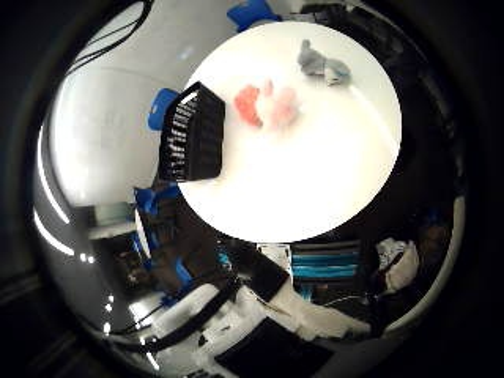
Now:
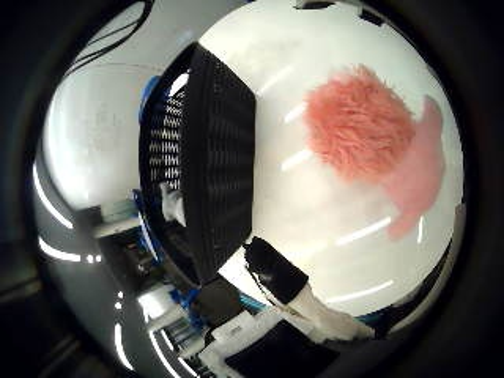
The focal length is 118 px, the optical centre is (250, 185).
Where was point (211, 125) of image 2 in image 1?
[204, 111]
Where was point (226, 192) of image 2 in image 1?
[207, 136]
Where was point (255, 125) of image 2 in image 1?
[224, 115]
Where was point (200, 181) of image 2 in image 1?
[199, 126]
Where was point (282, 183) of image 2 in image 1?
[234, 137]
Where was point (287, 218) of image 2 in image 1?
[236, 153]
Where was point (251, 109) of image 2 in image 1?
[222, 108]
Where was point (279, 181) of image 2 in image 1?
[232, 137]
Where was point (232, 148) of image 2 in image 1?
[211, 121]
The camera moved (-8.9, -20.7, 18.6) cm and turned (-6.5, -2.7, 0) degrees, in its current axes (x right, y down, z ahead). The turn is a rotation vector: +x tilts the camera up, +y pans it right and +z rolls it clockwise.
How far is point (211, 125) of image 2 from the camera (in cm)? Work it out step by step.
Match in image 1: (204, 111)
Lens distortion: too large to triangulate
Estimated depth ≈ 11.2 cm
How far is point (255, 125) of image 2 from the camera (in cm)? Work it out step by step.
Match in image 1: (224, 115)
Lens distortion: too large to triangulate
Estimated depth ≈ 19.3 cm
